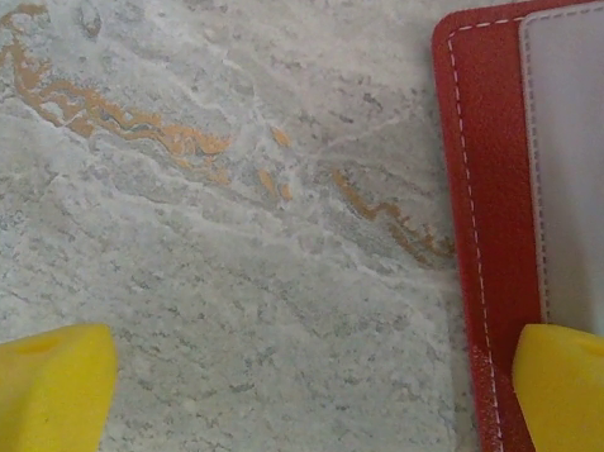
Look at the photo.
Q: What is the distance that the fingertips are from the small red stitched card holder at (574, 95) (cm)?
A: Approx. 6.8cm.
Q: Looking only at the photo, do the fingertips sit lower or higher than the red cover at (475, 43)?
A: Lower.
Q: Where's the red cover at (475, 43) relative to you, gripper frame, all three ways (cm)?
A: Right by 2.9cm, up by 5.2cm, forward by 2.4cm.
